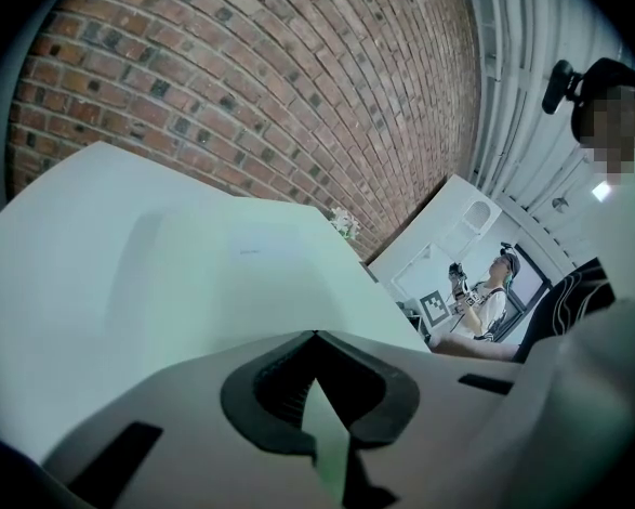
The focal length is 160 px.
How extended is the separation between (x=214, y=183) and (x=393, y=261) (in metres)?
1.411

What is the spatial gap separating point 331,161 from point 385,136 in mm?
316

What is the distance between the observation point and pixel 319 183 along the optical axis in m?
0.652

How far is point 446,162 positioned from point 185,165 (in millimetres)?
1750

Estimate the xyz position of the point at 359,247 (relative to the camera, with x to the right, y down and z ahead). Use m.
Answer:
(0.337, -0.056, 1.277)

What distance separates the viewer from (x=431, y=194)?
133.7 centimetres

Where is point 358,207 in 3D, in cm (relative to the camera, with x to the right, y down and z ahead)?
(23.8, -27.3, 90.6)

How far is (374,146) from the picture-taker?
0.641m

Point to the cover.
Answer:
(168, 287)

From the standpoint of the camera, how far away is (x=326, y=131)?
19.44 inches

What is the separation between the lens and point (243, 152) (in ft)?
1.368

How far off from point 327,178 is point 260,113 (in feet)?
1.196

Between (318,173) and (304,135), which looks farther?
(318,173)

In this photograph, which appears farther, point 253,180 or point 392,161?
point 392,161

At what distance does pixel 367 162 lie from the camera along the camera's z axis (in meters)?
0.694

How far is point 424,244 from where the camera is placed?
1255 mm

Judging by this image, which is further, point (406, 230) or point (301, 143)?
point (406, 230)

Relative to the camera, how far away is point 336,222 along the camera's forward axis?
691 mm
